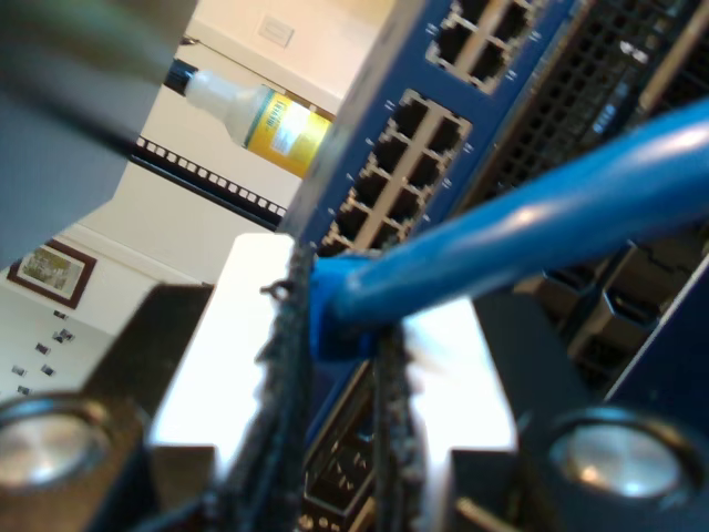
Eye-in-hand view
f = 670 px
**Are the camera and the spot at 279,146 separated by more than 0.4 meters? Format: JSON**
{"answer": true}

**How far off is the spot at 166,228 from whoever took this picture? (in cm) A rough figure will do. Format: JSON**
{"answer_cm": 320}

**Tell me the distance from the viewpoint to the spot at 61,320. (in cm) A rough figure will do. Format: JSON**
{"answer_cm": 338}

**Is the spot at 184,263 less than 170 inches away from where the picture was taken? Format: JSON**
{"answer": true}

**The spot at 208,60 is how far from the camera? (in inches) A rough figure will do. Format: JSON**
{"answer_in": 127}

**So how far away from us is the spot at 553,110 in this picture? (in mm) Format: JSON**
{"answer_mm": 241}

